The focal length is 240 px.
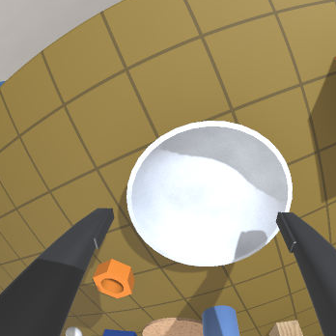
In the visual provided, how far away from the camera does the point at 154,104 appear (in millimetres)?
145

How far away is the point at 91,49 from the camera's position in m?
0.135

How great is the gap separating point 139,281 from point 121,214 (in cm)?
7.6

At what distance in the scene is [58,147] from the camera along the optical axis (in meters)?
0.162

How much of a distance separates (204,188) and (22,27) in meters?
0.485

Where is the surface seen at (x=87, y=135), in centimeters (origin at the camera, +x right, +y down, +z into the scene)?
(-5.6, -2.2, 15.6)

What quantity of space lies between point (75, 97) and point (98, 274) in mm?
143

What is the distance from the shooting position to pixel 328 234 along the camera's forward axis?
6.71 inches

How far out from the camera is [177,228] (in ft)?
0.547

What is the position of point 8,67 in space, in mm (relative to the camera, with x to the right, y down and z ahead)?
(-436, -261, 496)

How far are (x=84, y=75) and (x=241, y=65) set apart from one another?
0.101m

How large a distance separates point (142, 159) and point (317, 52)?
13.2 centimetres

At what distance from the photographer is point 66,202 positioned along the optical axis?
0.179m

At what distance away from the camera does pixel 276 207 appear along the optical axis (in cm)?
14.3

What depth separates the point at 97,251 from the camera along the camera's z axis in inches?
7.69

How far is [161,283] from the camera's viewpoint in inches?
8.02

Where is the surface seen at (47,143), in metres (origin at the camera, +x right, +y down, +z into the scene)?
(-0.090, -0.018, 0.161)
